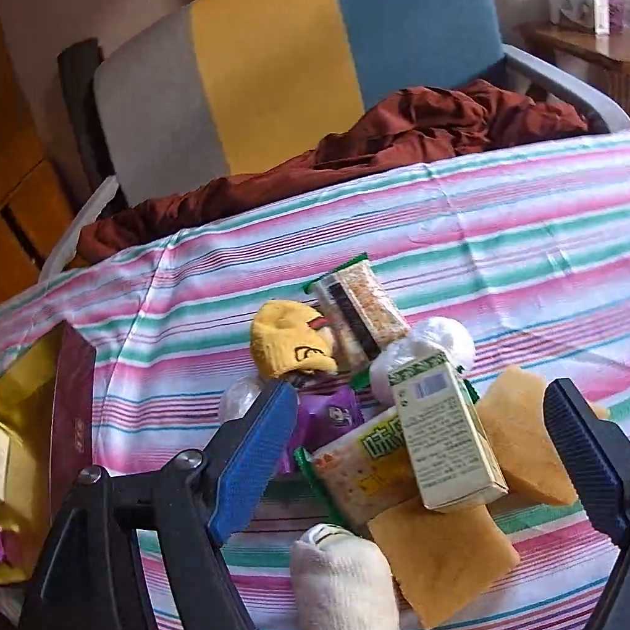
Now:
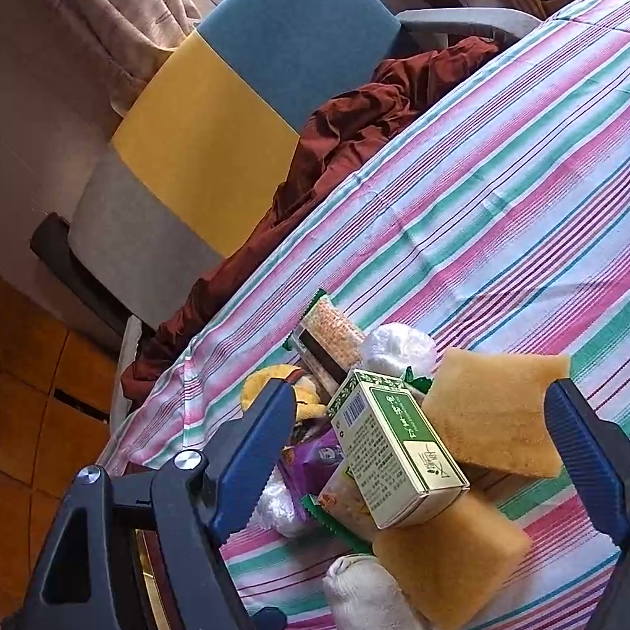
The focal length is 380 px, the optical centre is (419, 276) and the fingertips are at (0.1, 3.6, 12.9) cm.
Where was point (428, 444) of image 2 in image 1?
[484, 442]
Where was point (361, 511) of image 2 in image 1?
[359, 483]
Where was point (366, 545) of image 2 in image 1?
[344, 518]
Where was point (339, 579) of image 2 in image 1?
[322, 546]
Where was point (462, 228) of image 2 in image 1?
[523, 267]
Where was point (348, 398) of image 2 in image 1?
[425, 372]
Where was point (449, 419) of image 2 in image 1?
[502, 426]
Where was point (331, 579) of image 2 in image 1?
[309, 543]
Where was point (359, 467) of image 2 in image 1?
[420, 441]
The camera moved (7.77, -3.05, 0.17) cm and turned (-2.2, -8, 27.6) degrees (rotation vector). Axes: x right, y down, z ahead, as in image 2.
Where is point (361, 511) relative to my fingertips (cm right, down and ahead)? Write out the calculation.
Same point in image 1: (359, 483)
Lens distortion: too large to triangulate
Depth ≈ 18.1 cm
Right of the camera ≈ -3.2 cm
Down from the camera ≈ 13.1 cm
Offset = (right, down, depth) - fingertips = (-3.2, 13.1, 18.1) - (0.1, 3.6, 12.9) = (-3.3, 9.5, 5.2) cm
Would closing now pinch that exact spot? no
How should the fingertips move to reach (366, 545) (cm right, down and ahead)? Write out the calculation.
Same point in image 1: (344, 518)
Lens distortion: too large to triangulate
Depth ≈ 17.8 cm
Right of the camera ≈ -3.0 cm
Down from the camera ≈ 15.5 cm
Offset = (right, down, depth) - fingertips = (-3.0, 15.5, 17.8) - (0.1, 3.6, 12.9) = (-3.1, 11.9, 4.9) cm
Would closing now pinch that exact spot? no
